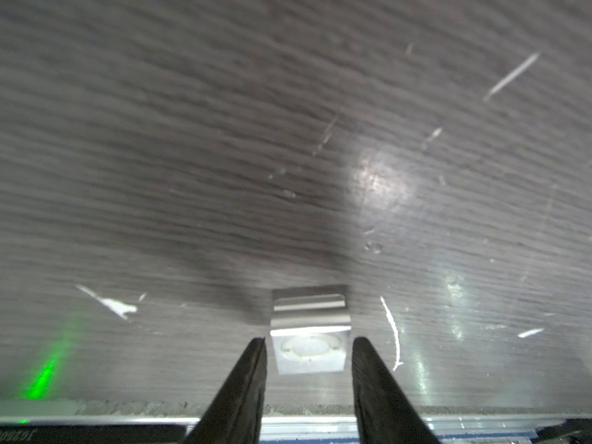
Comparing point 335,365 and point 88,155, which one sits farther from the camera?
point 335,365

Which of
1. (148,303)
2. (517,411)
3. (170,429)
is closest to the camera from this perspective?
(148,303)

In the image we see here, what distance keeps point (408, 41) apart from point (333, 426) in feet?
0.825

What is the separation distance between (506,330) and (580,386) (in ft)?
0.564

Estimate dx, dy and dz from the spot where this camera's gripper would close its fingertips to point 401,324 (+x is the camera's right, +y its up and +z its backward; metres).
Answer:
(0.042, 0.006, -0.011)

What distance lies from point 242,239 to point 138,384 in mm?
113

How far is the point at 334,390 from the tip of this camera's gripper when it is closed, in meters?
0.085

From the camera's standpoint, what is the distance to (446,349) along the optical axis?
0.130 meters

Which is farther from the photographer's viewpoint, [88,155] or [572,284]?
[572,284]

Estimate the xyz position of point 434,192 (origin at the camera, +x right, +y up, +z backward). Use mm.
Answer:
(36, 7, -63)

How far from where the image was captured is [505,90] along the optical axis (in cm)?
4.8

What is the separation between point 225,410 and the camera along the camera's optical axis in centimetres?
6.8

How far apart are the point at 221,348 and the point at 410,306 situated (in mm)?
81

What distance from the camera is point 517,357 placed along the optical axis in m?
0.146

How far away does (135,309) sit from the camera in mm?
88

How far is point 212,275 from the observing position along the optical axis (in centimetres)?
7.9

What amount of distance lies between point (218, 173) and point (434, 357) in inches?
5.78

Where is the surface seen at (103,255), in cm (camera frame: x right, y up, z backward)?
(-5.2, -0.8, -7.0)

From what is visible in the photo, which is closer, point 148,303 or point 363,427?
point 363,427

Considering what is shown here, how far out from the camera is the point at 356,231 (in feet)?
0.231

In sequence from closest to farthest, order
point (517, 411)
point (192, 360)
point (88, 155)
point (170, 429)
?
point (88, 155) < point (192, 360) < point (170, 429) < point (517, 411)

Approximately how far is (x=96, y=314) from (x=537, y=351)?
22.1 centimetres

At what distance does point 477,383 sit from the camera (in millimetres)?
172

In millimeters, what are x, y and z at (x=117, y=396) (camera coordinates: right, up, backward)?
(-95, -87, -139)

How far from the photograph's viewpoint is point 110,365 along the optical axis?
11.4 cm

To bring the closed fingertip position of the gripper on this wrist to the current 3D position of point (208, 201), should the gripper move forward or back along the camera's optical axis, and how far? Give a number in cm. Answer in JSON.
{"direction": "back", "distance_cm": 3.6}

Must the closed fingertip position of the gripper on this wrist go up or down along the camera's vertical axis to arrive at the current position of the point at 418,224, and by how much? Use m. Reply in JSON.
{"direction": "up", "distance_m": 0.047}
